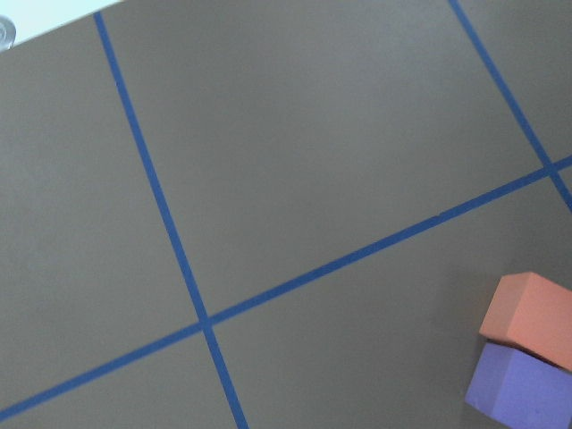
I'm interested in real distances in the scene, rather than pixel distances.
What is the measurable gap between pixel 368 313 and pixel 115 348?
26.3 cm

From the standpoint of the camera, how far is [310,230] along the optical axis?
0.444m

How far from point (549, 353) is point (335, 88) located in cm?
33.7

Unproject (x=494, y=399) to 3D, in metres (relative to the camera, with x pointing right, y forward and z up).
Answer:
(0.178, 0.352, -0.157)

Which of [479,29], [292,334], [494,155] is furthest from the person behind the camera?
[479,29]

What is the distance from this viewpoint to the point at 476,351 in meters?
0.413

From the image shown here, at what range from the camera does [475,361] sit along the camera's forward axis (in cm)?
41.1

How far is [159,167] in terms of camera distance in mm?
467

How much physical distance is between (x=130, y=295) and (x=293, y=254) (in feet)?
0.585

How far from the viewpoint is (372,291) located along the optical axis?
42.9cm

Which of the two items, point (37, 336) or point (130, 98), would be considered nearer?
point (37, 336)

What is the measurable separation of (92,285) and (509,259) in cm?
43.9

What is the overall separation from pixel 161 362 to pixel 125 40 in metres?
0.376

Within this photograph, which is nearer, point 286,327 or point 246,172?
point 286,327

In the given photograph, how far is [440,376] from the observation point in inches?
16.13

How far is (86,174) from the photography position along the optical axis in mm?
468

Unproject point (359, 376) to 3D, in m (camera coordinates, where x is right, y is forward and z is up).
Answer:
(0.073, 0.413, -0.160)

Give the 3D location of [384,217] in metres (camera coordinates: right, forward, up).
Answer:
(0.106, 0.443, -0.001)

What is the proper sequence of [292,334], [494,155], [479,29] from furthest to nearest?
[479,29] > [494,155] > [292,334]

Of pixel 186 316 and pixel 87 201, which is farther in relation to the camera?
pixel 87 201

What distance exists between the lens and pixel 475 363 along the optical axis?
0.411 meters

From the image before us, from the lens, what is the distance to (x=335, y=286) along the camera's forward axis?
43.1cm

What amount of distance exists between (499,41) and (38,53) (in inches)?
21.61
